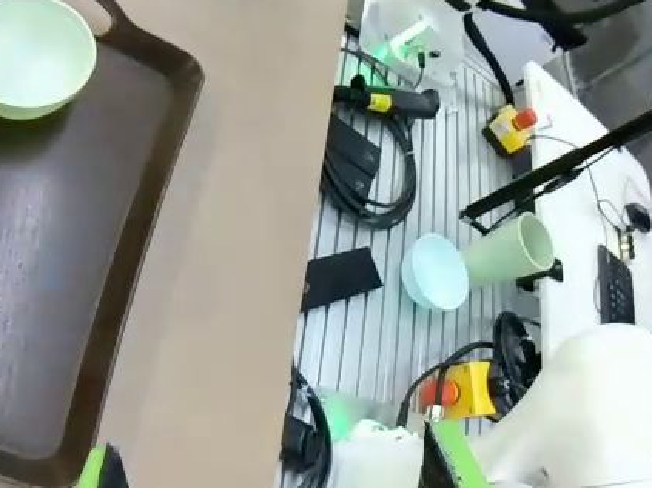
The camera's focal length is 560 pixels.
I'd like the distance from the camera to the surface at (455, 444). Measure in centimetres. 13.0 centimetres
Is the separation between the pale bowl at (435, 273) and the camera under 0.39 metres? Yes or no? no
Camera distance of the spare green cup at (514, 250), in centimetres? 75.2 centimetres
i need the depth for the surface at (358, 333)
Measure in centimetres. 72.4 centimetres
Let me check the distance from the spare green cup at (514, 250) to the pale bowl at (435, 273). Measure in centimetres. 11.6 centimetres
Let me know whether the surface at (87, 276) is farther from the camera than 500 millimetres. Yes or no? no
